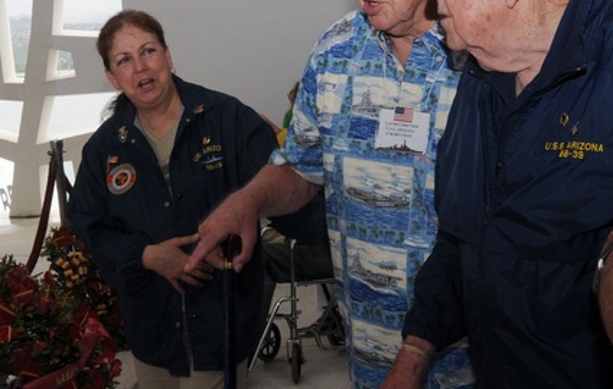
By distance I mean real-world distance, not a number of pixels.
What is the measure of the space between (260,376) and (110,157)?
2505 mm

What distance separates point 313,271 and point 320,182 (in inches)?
109

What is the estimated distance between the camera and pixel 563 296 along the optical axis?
1660 mm

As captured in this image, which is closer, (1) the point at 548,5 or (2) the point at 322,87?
(1) the point at 548,5

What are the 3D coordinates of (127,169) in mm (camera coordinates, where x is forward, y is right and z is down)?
(3010, -540, -77)

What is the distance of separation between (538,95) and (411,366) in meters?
0.59

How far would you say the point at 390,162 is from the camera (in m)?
2.27

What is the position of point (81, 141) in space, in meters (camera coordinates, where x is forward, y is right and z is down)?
(8.48, -1.92, -0.45)

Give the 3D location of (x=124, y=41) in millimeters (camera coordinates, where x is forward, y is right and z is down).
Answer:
(3031, -557, -470)

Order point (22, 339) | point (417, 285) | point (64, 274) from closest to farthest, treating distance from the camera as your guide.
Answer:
point (417, 285) < point (22, 339) < point (64, 274)

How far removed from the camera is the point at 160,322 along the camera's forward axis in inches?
114

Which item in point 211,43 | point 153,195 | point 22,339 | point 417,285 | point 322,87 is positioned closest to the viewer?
point 417,285

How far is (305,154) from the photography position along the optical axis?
8.19 ft

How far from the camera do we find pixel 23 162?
336 inches

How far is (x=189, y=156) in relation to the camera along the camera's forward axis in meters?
3.01

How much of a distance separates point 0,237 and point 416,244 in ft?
20.5

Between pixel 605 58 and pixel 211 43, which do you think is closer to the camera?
pixel 605 58

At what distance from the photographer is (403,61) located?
2.33 meters

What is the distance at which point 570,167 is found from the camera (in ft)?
5.46

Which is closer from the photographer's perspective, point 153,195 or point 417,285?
point 417,285

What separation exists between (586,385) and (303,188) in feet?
3.56

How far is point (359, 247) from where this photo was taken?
7.61 feet

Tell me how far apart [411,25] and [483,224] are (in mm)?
677
